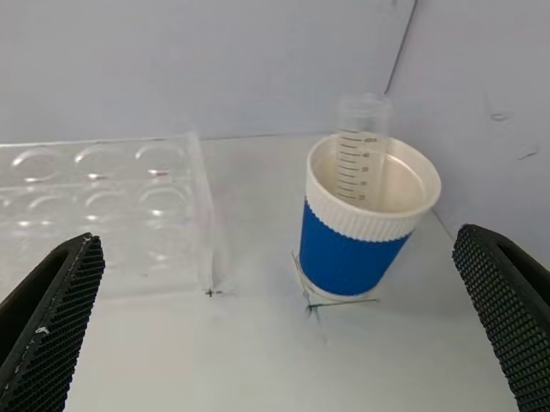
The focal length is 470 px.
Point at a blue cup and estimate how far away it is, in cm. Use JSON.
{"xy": [365, 214], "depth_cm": 24.5}
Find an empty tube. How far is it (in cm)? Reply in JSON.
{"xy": [362, 146], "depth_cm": 29.4}
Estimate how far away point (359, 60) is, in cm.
40.6
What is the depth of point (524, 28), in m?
0.276
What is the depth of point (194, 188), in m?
0.310
